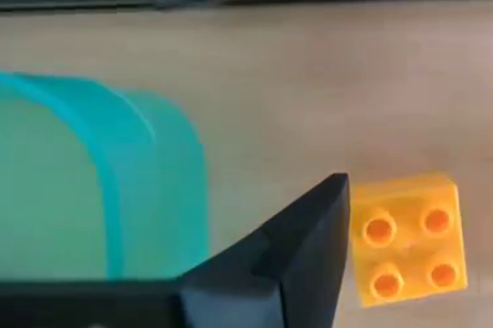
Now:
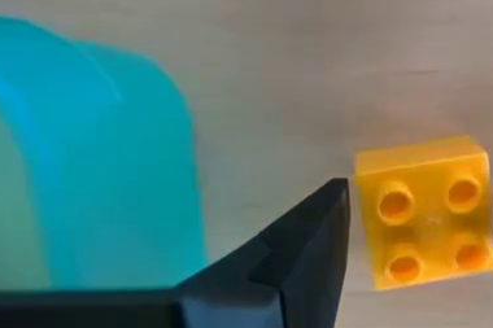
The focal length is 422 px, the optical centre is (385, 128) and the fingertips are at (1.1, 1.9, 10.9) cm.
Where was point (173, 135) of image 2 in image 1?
[190, 169]
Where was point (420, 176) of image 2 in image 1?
[401, 206]
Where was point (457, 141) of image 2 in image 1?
[432, 176]
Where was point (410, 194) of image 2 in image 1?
[392, 221]
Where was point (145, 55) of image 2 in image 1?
[168, 100]
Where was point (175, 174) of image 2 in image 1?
[191, 203]
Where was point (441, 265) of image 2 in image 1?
[418, 283]
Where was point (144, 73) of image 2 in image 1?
[169, 116]
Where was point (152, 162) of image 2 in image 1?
[174, 192]
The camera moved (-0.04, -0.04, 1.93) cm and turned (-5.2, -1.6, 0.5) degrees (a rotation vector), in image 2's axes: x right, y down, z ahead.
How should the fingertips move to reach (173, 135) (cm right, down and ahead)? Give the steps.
In image 1: (190, 169)
Lens distortion: small
With the camera's turn undone = (190, 169) rotated by (5.2, 1.6, -0.5) degrees = (205, 132)
Shift in x = 205 - 173 = 32 px
Pixels from centre = 205 - 385 = -180 px
Depth = (focal length * move right - pixels from centre * move ahead) / shift = (422 * (-0.04) - (-180) * 1.93) / 32 = (-16.88 - (-347.4)) / 32 = 330.52 / 32 = 10.3 cm
Right of the camera = (x - centre x) * depth / focal length = (173 - 385) * 10.3 / 422 = -5.2 cm
Down from the camera = (y - centre y) * depth / focal length = (135 - 128) * 10.3 / 422 = 0.2 cm
Offset = (right, down, depth) - fingertips = (-5.2, 0.2, 10.3) - (1.1, 1.9, 10.9) = (-6.3, -1.7, -0.6) cm
Between the fingers? no
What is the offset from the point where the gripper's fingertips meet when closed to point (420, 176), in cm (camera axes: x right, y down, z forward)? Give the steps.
In image 1: (401, 206)
Lens distortion: small
With the camera's turn undone = (401, 206) rotated by (5.2, 1.6, -0.5) degrees = (413, 167)
Shift in y = 167 - 176 = -9 px, too small to triangulate
Depth: about 9.9 cm
Right of the camera = (x - centre x) * depth / focal length = (420 - 385) * 9.9 / 422 = 0.8 cm
Down from the camera = (y - centre y) * depth / focal length = (176 - 128) * 9.9 / 422 = 1.1 cm
Offset = (right, down, depth) - fingertips = (0.8, 1.1, 9.9) - (1.1, 1.9, 10.9) = (-0.3, -0.8, -1.0) cm
Between the fingers? maybe
